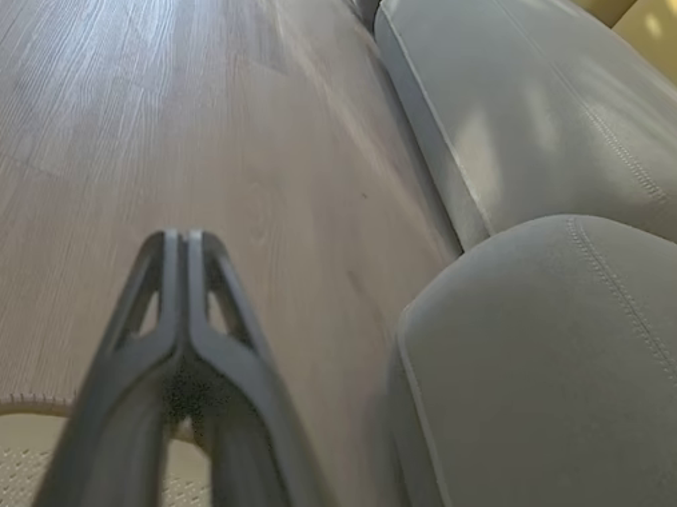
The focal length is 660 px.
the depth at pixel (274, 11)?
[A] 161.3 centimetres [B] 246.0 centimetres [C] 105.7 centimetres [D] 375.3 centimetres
[A]
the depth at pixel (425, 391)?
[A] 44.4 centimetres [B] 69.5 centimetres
[B]
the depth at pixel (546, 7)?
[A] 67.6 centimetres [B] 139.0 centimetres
[B]
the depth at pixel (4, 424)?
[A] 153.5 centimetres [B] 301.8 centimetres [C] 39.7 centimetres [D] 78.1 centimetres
[C]
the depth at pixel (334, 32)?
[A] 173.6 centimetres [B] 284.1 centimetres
[A]
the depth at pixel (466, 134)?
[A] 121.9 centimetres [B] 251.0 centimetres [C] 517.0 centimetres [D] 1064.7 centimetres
[A]
